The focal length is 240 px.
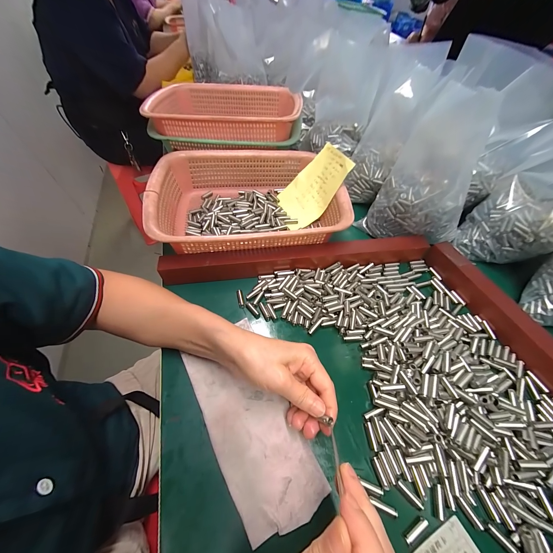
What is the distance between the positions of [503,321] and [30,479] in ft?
1.61

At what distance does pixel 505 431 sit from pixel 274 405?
22.9 cm

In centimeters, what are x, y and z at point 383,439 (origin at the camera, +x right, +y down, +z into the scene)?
(10.8, 16.4, 23.8)

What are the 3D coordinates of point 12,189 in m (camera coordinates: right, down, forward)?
(-1.284, -0.424, 1.151)

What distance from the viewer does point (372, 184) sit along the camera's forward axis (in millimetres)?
430

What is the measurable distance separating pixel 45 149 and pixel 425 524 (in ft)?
5.53

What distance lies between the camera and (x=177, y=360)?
28.1cm

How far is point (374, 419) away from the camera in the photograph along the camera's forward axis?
0.25 metres

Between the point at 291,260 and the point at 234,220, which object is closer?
the point at 291,260

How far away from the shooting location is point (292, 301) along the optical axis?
32.3cm

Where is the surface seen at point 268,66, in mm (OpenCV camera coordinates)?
(-21, -557, 629)

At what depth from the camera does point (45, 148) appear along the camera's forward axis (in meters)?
1.09

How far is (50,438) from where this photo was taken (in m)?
0.18

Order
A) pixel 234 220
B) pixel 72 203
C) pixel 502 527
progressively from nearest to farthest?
pixel 502 527 → pixel 234 220 → pixel 72 203

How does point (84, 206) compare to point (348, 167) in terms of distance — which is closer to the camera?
point (348, 167)

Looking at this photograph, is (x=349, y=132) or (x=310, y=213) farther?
(x=349, y=132)

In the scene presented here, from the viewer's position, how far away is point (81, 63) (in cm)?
73.6

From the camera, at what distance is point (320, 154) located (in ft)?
1.43

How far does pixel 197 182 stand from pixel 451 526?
0.55 metres

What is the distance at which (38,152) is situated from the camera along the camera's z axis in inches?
42.96

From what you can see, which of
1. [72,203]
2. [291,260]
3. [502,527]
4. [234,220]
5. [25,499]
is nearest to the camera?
[25,499]

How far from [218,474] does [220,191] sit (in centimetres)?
43.3

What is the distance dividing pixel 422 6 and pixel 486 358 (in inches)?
47.49
